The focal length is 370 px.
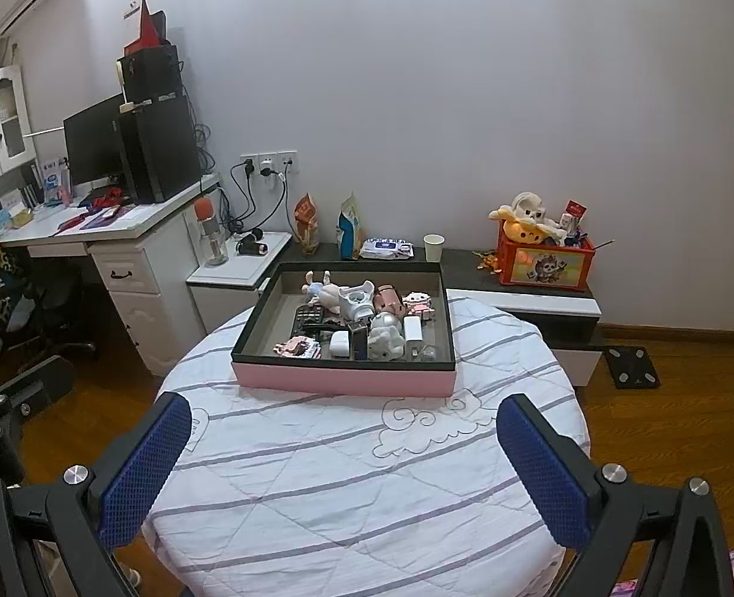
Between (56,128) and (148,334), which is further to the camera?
(56,128)

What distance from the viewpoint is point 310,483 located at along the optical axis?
0.35 metres

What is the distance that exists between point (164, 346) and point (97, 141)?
3.289 ft

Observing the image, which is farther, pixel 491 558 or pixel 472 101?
pixel 472 101

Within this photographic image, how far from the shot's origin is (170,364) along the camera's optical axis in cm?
135.0

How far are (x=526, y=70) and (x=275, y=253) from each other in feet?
3.75

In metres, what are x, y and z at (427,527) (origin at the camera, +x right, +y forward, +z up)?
(0.062, 0.301, -0.221)

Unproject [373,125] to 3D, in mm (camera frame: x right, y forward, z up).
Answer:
(30, 1201, 615)

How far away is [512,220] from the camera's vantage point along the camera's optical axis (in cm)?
106.7

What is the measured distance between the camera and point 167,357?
4.337 ft

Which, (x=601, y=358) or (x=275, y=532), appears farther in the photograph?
(x=601, y=358)

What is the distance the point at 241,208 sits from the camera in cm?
146.9

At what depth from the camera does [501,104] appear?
106.9cm

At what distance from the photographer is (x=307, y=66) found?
1107 millimetres

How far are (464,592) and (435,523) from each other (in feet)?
0.26

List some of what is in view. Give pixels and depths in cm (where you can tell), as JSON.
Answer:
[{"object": "rose-gold metallic cylinder", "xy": [387, 297], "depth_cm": 54.5}, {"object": "low dark-topped cabinet", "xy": [467, 258], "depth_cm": 134.3}, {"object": "white paper cup", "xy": [433, 247], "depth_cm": 127.9}, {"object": "white rounded earbud case", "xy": [340, 344]}, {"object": "pink flat trinket", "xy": [298, 348], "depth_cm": 46.8}, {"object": "dark keypad-like remote", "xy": [310, 317], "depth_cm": 55.5}]

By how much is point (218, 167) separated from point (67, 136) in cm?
88.1

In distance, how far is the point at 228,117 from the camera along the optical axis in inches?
49.50
